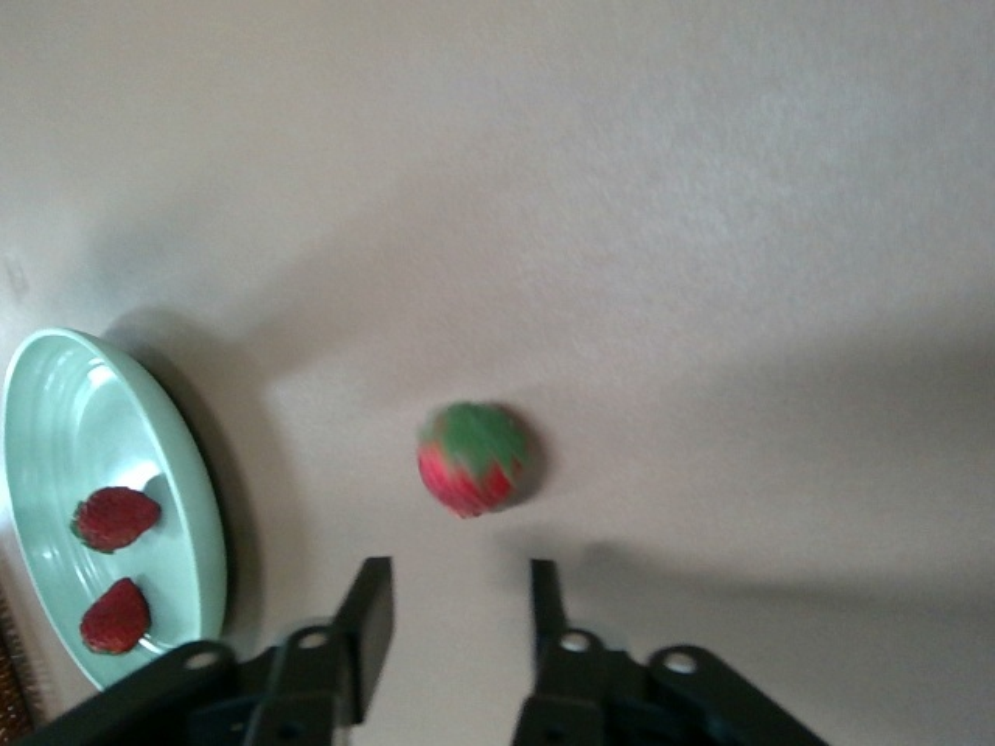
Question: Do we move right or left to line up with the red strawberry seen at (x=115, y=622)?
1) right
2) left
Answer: 2)

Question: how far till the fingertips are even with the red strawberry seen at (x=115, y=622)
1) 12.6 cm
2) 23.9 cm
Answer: 1)

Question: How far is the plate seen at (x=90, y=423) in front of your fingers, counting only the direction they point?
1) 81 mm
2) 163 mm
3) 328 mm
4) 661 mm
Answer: 2)

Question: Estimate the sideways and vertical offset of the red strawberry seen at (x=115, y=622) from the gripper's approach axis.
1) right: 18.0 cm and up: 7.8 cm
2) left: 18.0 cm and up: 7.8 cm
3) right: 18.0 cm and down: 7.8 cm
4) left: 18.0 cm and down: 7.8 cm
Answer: 4)

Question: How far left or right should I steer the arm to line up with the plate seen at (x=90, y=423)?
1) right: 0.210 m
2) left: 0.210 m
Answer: 2)

